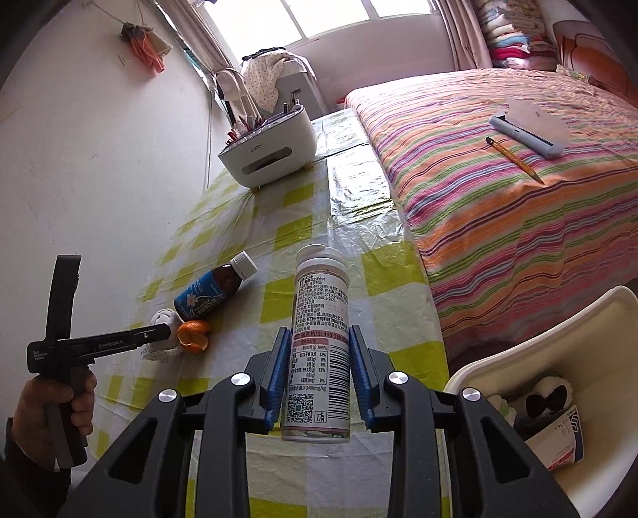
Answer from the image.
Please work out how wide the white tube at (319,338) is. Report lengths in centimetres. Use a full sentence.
The real width of the white tube at (319,338) is roughly 2.6 cm.

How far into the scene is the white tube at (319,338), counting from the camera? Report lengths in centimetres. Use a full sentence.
The white tube at (319,338) lies at roughly 10.3 cm from the camera.

